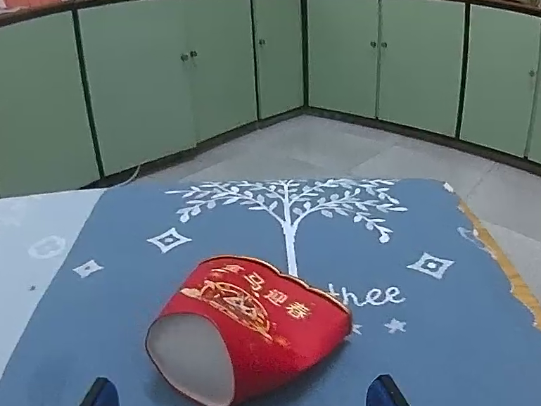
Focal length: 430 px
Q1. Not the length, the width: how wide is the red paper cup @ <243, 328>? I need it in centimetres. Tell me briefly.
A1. The red paper cup @ <243, 328> is roughly 6.9 cm across.

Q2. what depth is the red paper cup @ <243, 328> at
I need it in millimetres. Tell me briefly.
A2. Along the camera's viewing axis, the red paper cup @ <243, 328> is 188 mm out.

